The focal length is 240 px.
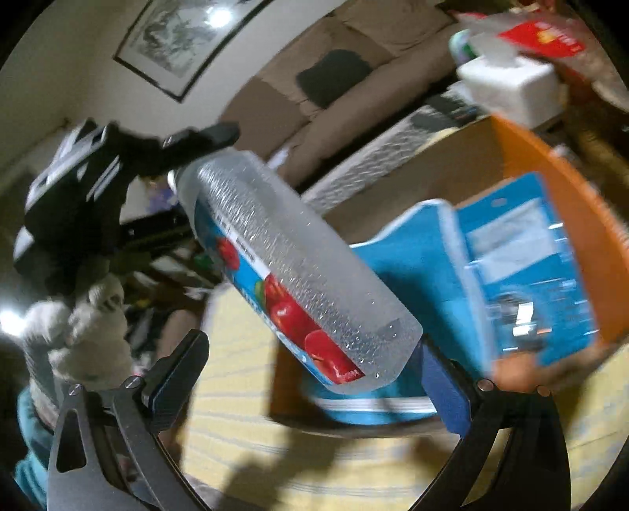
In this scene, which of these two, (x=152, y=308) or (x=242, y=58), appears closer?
(x=152, y=308)

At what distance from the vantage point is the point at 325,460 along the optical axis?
199mm

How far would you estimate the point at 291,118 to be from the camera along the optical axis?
1.325m

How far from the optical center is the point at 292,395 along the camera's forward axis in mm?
220

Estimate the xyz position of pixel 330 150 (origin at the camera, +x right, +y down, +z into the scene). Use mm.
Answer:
(95, -484, 978)

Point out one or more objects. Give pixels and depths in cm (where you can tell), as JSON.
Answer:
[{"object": "blue packet", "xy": [523, 275]}, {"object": "bottle", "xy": [291, 271], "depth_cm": 11.2}]

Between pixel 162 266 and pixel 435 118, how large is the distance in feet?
6.163

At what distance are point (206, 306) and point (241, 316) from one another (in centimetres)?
77.8

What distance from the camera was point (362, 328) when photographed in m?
0.107

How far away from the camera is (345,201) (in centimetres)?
28.1

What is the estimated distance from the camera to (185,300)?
1.116 metres

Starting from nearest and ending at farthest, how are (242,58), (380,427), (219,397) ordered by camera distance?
(380,427)
(219,397)
(242,58)

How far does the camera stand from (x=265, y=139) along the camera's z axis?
1.471 metres

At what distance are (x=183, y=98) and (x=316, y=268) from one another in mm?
2087

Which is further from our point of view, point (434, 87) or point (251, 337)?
point (434, 87)

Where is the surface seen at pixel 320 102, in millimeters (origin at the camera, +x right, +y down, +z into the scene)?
(66, -853, 1096)

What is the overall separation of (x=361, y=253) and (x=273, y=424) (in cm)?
26.5

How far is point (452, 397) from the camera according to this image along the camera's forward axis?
0.217ft
